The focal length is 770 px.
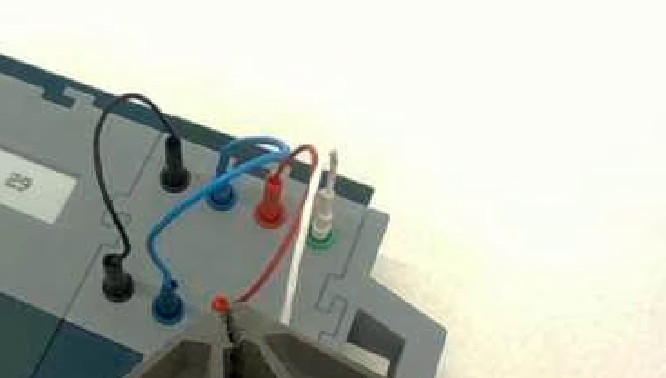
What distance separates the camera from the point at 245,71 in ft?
1.58

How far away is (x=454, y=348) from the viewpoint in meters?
0.42

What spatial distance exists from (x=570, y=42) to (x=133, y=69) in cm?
27.6

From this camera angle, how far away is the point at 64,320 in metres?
0.30

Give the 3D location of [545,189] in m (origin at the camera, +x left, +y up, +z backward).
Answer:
(-0.116, -0.001, -0.471)

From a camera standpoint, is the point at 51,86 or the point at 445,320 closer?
the point at 51,86

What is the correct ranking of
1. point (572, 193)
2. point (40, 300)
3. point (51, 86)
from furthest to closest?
1. point (572, 193)
2. point (51, 86)
3. point (40, 300)

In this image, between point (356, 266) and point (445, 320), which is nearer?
point (356, 266)

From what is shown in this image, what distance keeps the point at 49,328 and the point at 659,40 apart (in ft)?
1.38

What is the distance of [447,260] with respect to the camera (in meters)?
0.44

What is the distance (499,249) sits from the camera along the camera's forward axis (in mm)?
448

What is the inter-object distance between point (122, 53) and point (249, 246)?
20.5cm

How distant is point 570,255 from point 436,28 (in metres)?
0.17

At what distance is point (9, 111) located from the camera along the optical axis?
346 mm

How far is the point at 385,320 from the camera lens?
1.064ft

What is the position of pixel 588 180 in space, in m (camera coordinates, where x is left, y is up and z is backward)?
(-0.141, 0.004, -0.478)

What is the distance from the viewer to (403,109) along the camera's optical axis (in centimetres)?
48.4

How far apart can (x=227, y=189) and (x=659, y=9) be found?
1.142 ft

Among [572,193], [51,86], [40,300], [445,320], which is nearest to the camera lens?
[40,300]

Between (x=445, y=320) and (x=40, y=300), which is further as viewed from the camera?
(x=445, y=320)

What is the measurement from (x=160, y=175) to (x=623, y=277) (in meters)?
0.26

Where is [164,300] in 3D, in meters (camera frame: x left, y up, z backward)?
(0.069, -0.046, -0.307)

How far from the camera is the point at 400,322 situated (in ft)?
1.07
